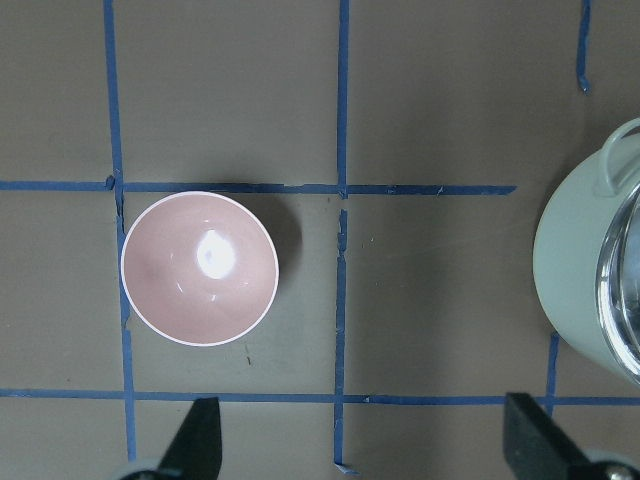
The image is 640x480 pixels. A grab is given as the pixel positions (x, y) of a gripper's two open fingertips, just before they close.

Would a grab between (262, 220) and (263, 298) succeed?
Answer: No

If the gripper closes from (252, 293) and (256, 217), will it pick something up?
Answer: No

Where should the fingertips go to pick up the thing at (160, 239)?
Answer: [[213, 263], [262, 323]]

